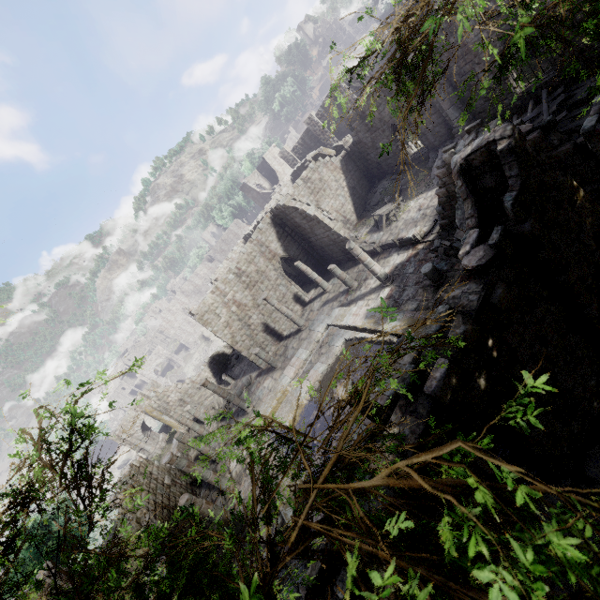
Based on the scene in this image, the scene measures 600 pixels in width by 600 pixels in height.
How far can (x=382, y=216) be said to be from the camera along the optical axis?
23719mm

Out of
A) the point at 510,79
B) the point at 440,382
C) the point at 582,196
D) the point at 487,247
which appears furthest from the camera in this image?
the point at 510,79

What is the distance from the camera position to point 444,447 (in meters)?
0.95

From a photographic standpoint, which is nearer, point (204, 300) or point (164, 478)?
point (164, 478)

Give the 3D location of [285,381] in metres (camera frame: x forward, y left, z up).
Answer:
(18.55, 0.90, -5.01)

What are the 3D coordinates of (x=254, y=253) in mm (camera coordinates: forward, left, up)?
(23844, 3614, 3688)

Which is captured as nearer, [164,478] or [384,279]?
[384,279]

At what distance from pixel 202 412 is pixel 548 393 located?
25686 millimetres

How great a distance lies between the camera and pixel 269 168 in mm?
47750

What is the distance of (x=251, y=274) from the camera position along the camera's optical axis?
77.9 ft

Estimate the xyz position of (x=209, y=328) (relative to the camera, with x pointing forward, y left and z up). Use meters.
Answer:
(21.84, 6.59, -2.08)

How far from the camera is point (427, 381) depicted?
4785 mm

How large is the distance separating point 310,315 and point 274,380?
5577mm

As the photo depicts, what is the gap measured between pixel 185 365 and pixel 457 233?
64000mm

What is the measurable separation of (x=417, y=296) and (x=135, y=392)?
7872 centimetres

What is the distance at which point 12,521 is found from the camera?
10.1 feet

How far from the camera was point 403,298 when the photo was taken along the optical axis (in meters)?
14.9

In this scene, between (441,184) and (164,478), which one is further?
(164,478)

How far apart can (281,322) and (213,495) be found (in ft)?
40.9

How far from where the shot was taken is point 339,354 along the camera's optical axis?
16844mm

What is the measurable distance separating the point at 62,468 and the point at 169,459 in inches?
565

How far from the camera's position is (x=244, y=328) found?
23.3 meters

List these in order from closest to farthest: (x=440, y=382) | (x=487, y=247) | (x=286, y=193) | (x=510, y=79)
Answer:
(x=440, y=382) → (x=487, y=247) → (x=510, y=79) → (x=286, y=193)
